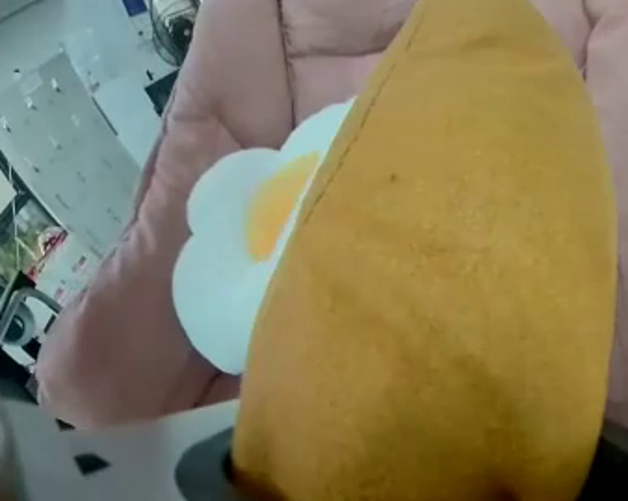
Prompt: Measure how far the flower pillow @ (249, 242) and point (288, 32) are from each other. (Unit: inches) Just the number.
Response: 14.5

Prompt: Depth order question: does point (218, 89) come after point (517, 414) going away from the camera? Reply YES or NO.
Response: YES

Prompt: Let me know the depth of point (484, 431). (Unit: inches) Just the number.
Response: 2.0

